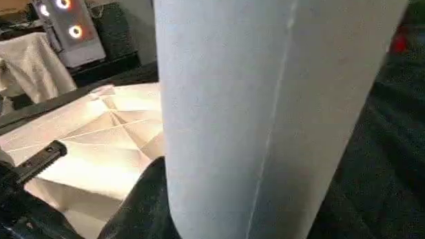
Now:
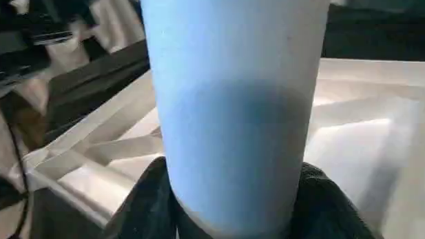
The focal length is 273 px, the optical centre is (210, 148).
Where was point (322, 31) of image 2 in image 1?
on the gripper
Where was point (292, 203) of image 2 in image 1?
on the gripper
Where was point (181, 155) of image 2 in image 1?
moved
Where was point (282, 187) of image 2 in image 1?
on the gripper
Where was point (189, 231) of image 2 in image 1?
on the gripper
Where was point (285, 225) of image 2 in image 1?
on the gripper
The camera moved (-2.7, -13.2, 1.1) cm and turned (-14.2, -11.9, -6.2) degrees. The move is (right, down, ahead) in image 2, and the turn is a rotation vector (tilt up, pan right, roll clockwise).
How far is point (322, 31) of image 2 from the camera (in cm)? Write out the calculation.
Match in image 1: it moves with the camera, so can't triangulate
Estimated depth ≈ 5.9 cm
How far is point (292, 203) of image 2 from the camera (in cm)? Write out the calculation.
Match in image 1: it moves with the camera, so can't triangulate
Estimated depth ≈ 8.2 cm
